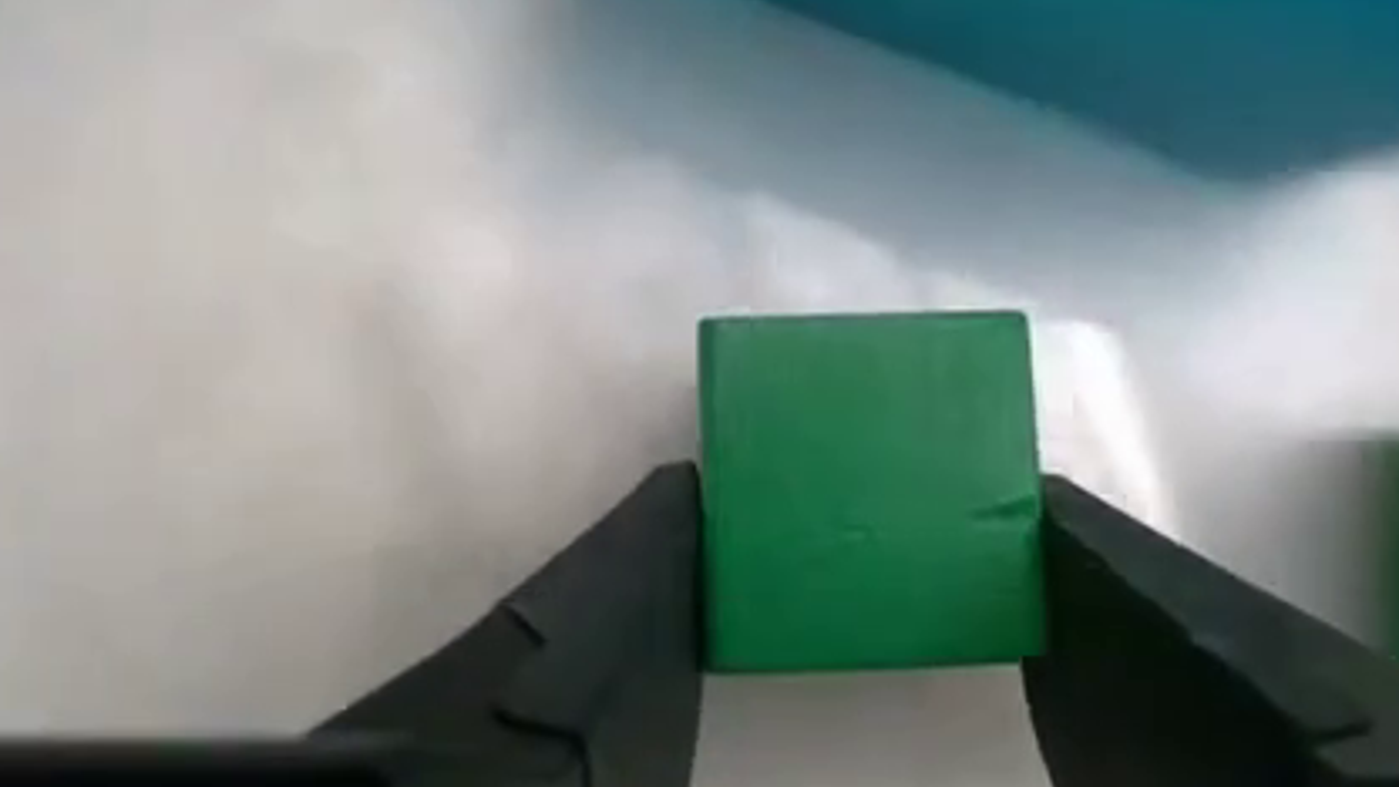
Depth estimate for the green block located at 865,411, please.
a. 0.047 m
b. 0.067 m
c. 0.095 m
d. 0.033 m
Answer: c
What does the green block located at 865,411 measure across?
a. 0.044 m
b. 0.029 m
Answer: b
